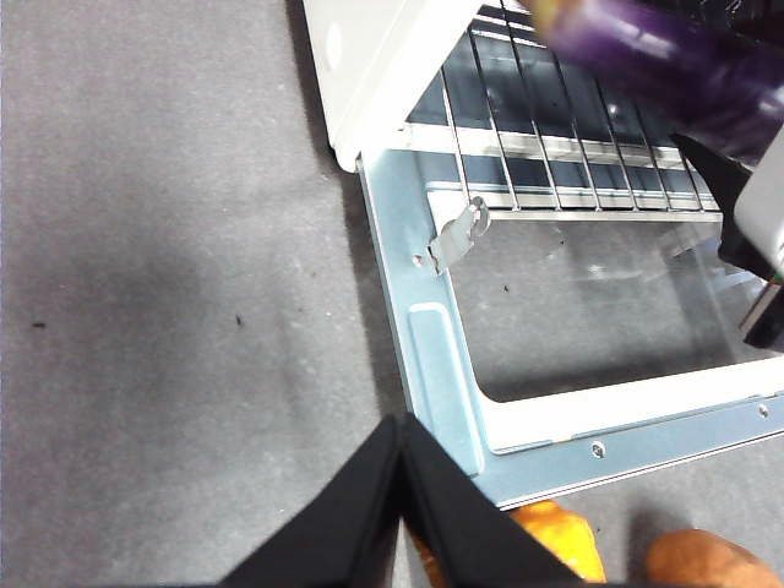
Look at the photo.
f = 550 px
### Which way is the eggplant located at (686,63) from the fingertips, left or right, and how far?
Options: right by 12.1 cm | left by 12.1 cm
right by 12.1 cm

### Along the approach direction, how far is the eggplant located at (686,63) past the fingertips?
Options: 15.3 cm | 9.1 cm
15.3 cm

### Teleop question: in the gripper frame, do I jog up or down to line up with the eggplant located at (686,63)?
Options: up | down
up

